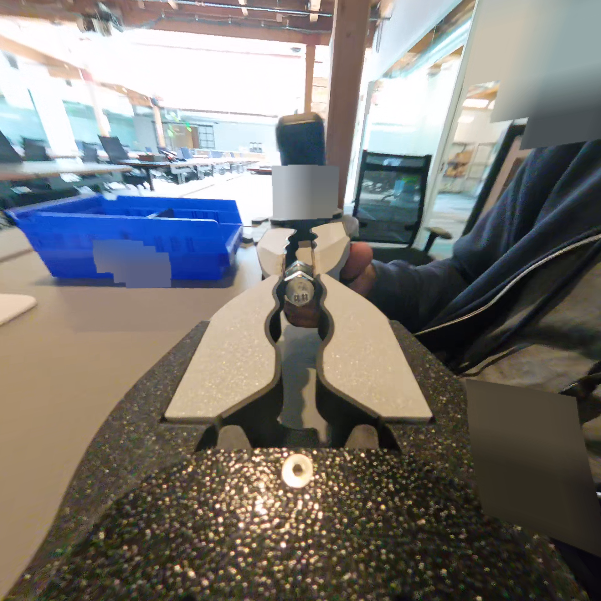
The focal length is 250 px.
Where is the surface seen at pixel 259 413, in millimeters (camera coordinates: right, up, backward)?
(-11, -31, -70)

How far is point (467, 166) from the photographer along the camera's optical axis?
3761mm

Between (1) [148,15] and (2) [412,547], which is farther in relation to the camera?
(1) [148,15]

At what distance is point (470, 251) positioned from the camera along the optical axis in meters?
0.361

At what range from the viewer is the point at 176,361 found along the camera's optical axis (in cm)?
7.7

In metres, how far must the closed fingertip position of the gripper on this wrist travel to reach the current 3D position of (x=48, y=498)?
0.202

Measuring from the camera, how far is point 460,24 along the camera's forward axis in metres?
2.833

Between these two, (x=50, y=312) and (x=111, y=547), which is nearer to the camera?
(x=111, y=547)

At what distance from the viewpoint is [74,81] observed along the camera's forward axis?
4.921 metres

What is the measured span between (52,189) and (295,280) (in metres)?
2.823

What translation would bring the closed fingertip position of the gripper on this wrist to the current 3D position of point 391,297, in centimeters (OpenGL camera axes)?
(12.1, -0.8, -19.2)

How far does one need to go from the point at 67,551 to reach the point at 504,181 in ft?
2.919

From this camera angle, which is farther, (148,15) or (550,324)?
(148,15)

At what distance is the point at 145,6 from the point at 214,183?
535.7cm

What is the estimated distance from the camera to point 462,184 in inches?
154.24

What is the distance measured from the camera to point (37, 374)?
235 mm

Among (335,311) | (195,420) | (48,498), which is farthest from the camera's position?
(48,498)

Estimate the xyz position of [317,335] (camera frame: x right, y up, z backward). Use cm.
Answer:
(2.1, -4.4, -31.5)

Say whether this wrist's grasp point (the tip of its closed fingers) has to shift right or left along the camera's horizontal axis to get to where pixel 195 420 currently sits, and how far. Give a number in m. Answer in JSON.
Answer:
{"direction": "left", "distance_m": 0.025}

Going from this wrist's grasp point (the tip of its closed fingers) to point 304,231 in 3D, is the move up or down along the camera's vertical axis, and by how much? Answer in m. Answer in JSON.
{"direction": "up", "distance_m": 0.054}

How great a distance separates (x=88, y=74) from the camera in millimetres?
4931

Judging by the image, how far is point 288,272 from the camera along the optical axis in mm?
145

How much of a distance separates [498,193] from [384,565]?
86.0 centimetres

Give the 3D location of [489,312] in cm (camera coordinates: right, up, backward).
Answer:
(20.7, -1.4, -27.6)

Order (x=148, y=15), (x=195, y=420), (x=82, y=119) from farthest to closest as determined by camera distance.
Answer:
1. (x=82, y=119)
2. (x=148, y=15)
3. (x=195, y=420)

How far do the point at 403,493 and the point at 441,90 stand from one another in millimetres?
4130

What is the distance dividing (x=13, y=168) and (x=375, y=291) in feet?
9.328
